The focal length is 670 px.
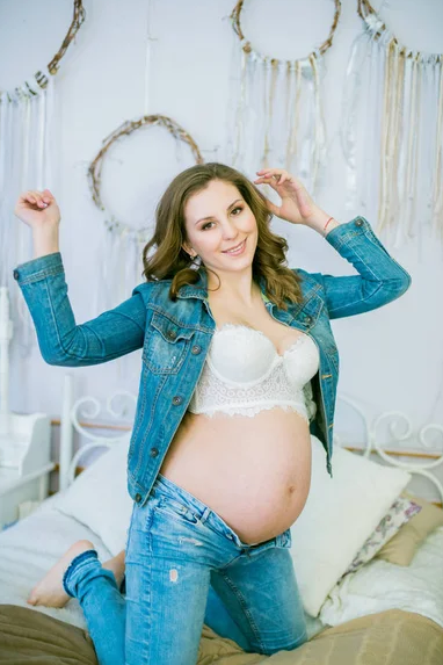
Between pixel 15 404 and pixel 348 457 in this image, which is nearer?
pixel 348 457

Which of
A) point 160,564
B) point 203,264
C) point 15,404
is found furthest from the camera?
point 15,404

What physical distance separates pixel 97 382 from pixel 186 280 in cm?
138

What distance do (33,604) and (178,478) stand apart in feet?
2.21

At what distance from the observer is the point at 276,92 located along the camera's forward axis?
262 centimetres

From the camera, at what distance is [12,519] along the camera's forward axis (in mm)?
2610

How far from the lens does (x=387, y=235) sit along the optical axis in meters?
2.56

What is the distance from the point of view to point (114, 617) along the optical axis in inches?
61.8

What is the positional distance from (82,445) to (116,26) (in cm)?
174

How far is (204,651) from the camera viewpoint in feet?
5.56

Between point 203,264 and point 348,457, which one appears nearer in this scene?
point 203,264

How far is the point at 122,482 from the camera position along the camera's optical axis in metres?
2.41

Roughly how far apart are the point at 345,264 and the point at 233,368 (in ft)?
4.20

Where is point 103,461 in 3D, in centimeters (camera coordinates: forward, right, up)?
(253, -44, -48)

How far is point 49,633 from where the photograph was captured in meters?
1.58

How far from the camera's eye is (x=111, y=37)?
2734 millimetres

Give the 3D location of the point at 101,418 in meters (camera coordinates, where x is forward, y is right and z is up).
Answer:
(2.86, -0.51, -0.36)

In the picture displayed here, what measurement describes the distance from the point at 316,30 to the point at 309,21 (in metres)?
0.04

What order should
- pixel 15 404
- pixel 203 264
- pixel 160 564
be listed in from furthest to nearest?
pixel 15 404
pixel 203 264
pixel 160 564

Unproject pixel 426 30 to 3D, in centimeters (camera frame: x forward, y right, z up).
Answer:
(251, 77, 113)

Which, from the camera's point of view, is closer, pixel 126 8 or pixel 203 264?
pixel 203 264

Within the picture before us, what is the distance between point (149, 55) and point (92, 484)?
1.69 metres

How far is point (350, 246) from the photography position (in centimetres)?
168
